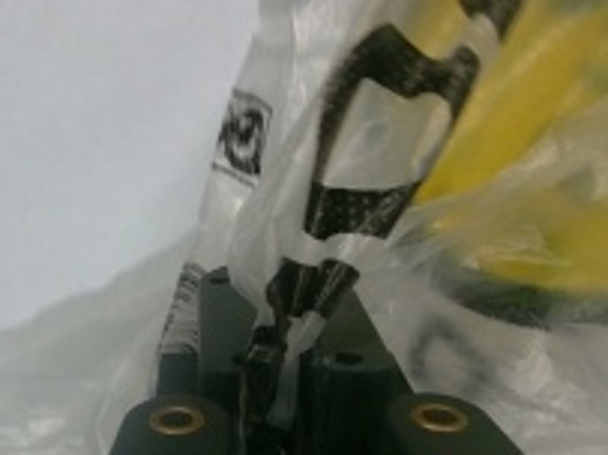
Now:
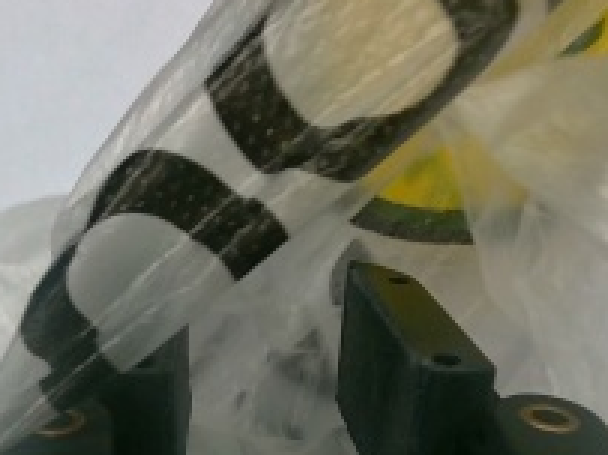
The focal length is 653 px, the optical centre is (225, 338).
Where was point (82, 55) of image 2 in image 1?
[87, 160]
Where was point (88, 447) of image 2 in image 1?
on the gripper
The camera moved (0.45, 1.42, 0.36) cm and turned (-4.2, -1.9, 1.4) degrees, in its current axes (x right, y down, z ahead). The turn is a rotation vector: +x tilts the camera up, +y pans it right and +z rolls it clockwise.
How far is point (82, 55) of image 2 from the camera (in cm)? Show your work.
Match in image 1: (87, 160)
Lens distortion: small
With the camera's turn undone = (87, 160) rotated by (4.2, 1.9, -1.4) degrees = (102, 112)
Disparity in y = 112 - 55 = 57 px
Pixels from centre = 112 - 338 = -226 px
Depth = (focal length × move down - pixels from centre × move ahead) / disparity = (653 × 1.42 - (-226) × 0.36) / 57 = (927.26 - (-81.36)) / 57 = 1008.62 / 57 = 17.7 cm
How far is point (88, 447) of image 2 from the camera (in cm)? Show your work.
Match in image 1: it moves with the camera, so can't triangulate
Estimated depth ≈ 7.2 cm
